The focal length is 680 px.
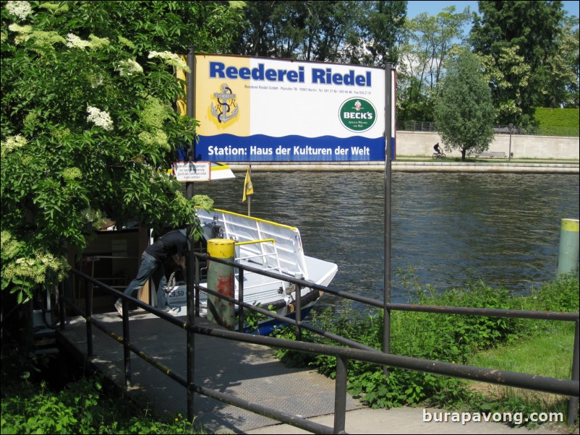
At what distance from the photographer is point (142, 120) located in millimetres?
4402

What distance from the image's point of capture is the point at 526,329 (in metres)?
7.84

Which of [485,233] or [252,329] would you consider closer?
[252,329]

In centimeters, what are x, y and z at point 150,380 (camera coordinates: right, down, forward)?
(-126, 147, 613)

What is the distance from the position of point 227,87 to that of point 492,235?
20.0 m

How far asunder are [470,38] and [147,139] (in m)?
63.9

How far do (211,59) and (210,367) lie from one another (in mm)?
2882

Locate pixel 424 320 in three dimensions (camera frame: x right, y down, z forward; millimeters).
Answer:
(1472, 1130, 7449)

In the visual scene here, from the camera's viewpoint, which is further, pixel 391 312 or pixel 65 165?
pixel 391 312

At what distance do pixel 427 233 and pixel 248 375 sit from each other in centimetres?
1811

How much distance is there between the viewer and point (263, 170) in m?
45.0

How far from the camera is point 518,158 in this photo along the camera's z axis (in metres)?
60.3

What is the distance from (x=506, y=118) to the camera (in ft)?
214

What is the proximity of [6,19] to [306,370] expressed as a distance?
3.86 meters

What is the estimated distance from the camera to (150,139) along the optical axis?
429cm

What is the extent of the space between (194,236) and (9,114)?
1491 millimetres

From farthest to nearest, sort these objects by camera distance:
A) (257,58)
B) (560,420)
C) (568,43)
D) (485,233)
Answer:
(568,43) > (485,233) > (257,58) > (560,420)

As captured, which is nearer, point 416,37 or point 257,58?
point 257,58

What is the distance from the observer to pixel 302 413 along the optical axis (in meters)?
5.04

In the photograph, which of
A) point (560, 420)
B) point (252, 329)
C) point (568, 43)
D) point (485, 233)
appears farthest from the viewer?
point (568, 43)

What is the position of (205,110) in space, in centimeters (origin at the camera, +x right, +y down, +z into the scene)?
(-64, -82, 519)

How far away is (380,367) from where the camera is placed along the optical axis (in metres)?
5.68

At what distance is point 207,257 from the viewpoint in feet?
27.1
